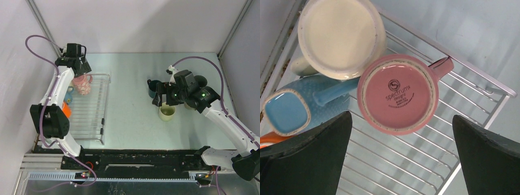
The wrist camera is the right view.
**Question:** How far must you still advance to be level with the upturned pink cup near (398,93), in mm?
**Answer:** 38 millimeters or so.

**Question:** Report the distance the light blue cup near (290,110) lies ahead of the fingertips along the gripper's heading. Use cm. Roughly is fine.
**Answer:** 3 centimeters.

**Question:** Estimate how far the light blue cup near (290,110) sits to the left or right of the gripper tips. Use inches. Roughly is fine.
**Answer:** 5 inches to the left, approximately.

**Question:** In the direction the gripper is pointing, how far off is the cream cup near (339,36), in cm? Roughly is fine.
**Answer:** About 10 centimeters, forward only.

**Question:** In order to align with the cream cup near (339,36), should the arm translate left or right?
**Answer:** My answer: left.

